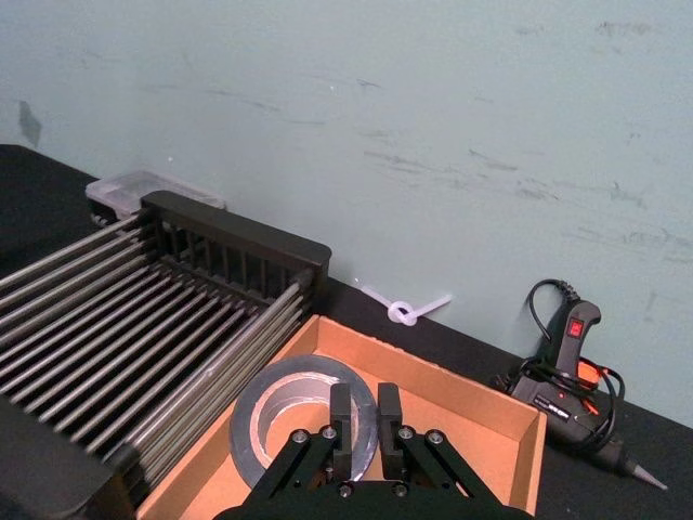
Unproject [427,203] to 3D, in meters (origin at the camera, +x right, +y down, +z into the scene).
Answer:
(0.073, -0.059, 0.397)

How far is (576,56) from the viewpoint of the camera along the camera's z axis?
0.941ft

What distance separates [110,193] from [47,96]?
0.866 ft

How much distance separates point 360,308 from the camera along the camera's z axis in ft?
1.524

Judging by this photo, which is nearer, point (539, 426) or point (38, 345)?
point (539, 426)

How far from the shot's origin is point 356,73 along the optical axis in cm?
37.4

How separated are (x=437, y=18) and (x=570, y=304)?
0.815ft

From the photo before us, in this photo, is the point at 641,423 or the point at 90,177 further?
the point at 90,177

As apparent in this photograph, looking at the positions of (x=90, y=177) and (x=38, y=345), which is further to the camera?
(x=90, y=177)

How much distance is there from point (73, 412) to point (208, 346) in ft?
0.376

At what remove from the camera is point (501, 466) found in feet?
1.059

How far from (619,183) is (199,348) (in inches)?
14.24

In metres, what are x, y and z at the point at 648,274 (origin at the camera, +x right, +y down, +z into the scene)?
(0.230, 0.006, 0.325)

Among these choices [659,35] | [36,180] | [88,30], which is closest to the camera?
[659,35]

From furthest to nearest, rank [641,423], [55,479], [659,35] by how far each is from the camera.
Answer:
[641,423] → [659,35] → [55,479]

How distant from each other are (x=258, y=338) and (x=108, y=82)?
451 mm

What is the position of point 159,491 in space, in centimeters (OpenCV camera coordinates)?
(-11.2, 13.3, 25.0)

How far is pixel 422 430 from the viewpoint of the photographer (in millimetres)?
343

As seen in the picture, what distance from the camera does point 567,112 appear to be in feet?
0.998

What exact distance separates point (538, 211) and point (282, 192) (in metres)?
0.273

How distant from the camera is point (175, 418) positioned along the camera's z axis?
0.261m

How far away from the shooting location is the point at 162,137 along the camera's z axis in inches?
21.69

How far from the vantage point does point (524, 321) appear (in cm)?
40.1
